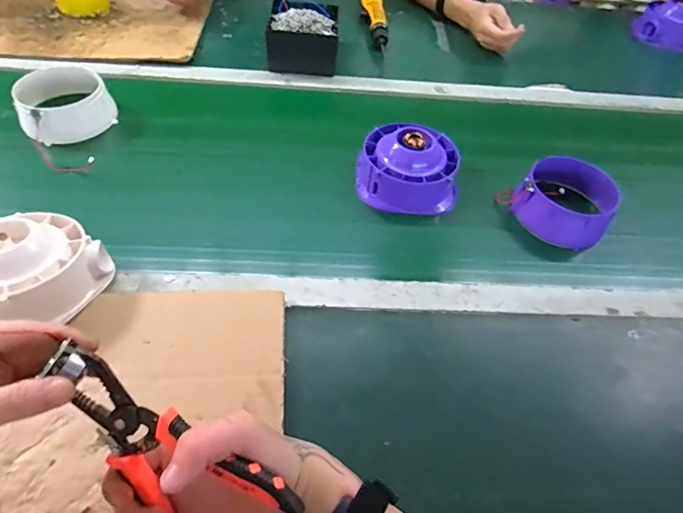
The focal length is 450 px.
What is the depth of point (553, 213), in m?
0.57
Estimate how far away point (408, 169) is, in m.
0.58
